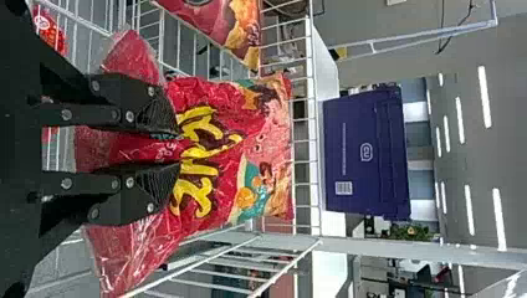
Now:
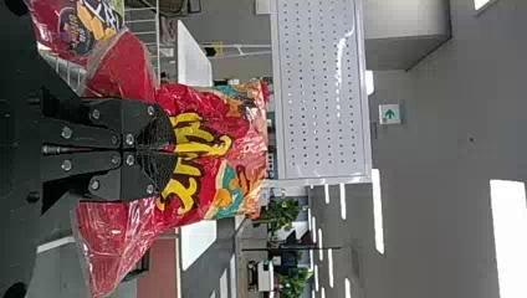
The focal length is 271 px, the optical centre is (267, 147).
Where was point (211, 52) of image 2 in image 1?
[336, 55]
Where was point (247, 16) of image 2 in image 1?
[380, 9]
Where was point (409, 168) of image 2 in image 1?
out of view
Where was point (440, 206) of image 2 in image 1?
out of view
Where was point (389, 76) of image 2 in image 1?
out of view
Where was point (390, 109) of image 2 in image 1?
out of view
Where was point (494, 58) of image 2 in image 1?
out of view
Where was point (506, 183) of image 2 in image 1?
out of view
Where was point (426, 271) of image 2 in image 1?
out of view
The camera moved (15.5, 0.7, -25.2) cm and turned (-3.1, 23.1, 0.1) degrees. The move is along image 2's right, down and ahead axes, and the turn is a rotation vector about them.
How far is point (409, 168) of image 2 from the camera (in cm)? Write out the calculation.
In image 1: out of view, so can't triangulate
Depth ≈ 301.0 cm
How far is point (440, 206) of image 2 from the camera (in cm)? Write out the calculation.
In image 1: out of view, so can't triangulate
Depth ≈ 245.4 cm
